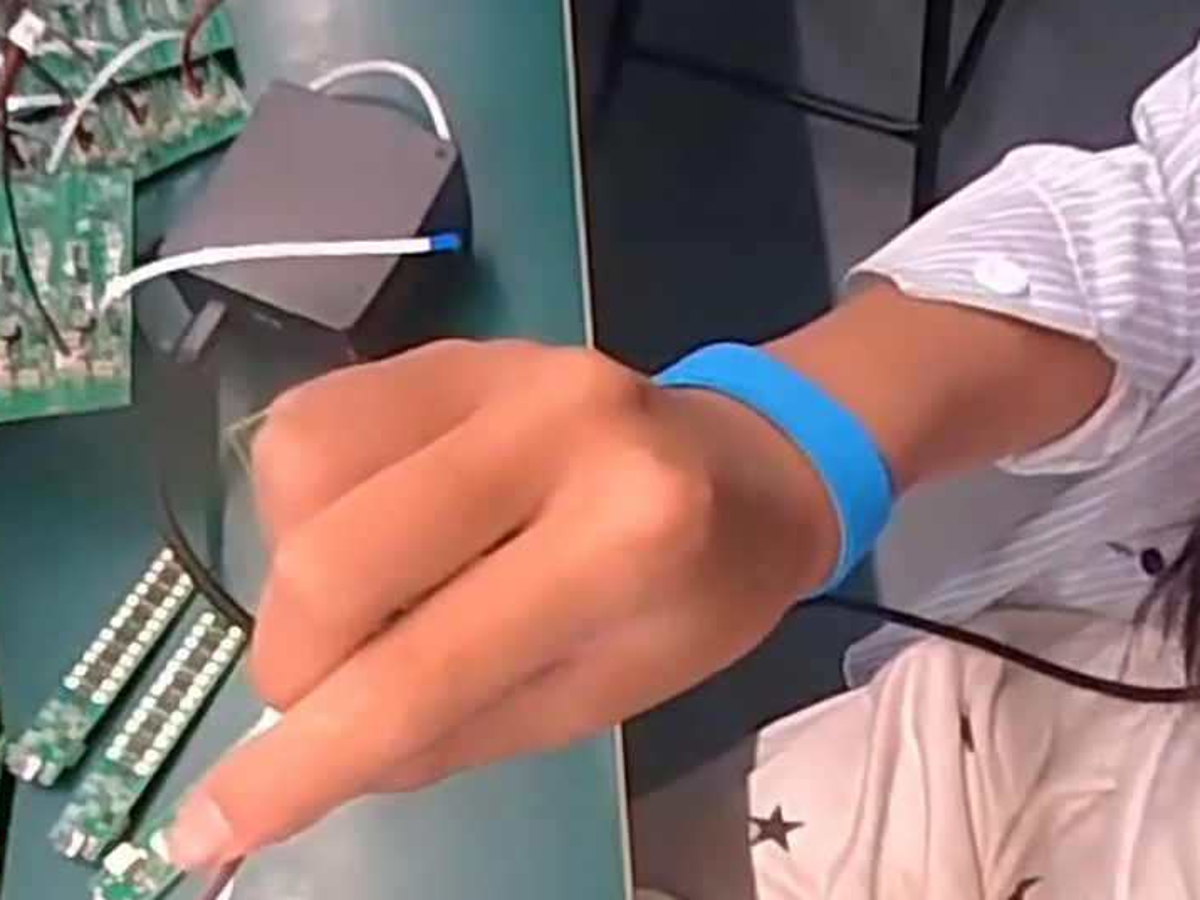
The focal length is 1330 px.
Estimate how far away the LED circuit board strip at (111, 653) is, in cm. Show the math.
Edge pixels: (183, 567), (21, 780)
Real span ≈ 8.3 cm
Span in pixels = sqrt((183 - 21)^2 + (780 - 567)^2) = 268 px
Distance = focal length * real span / span in pixels = 1330 * 8.3 / 268 = 41.2 cm
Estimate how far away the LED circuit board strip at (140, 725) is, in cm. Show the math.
Edge pixels: (222, 617), (64, 856)
Real span ≈ 8.7 cm
Span in pixels = sqrt((222 - 64)^2 + (856 - 617)^2) = 287 px
Distance = focal length * real span / span in pixels = 1330 * 8.7 / 287 = 40.3 cm
